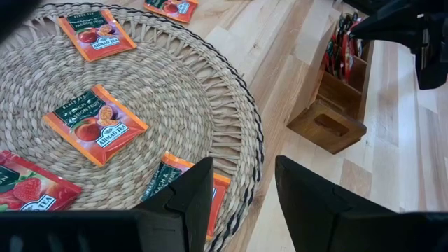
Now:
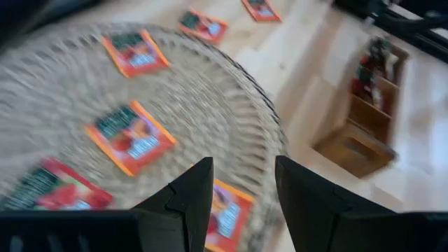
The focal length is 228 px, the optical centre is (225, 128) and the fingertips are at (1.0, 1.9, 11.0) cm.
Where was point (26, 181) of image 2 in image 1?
out of view
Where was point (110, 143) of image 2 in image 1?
[74, 132]
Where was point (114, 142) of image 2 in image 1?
[79, 131]
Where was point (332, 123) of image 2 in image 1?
[305, 100]
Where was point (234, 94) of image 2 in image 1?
[206, 75]
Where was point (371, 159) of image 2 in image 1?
[343, 135]
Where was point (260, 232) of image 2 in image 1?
[238, 212]
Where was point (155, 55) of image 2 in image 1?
[119, 36]
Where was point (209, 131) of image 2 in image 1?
[181, 114]
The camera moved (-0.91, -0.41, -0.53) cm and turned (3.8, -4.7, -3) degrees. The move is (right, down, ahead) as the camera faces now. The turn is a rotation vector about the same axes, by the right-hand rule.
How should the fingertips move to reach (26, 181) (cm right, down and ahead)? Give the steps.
Match in image 1: out of view, so can't triangulate
Depth ~ 20.3 cm
Right of the camera ~ -18.0 cm
Down from the camera ~ 4.8 cm
Offset = (right, down, depth) - fingertips = (-18.0, 4.8, 20.3) - (1.0, 1.9, 11.0) = (-19.0, 2.9, 9.3) cm
Between the fingers? no
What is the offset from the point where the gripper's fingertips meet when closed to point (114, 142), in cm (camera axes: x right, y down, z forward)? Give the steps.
Match in image 1: (79, 131)
Lens distortion: small, but the point shifts too little to triangulate reliably
Depth ~ 23.7 cm
Right of the camera = (x - centre x) * depth / focal length = (114 - 225) * 23.7 / 228 = -11.5 cm
Down from the camera = (y - centre y) * depth / focal length = (142 - 128) * 23.7 / 228 = 1.5 cm
Offset = (right, down, depth) - fingertips = (-11.5, 1.5, 23.7) - (1.0, 1.9, 11.0) = (-12.5, -0.4, 12.7) cm
Between the fingers? no
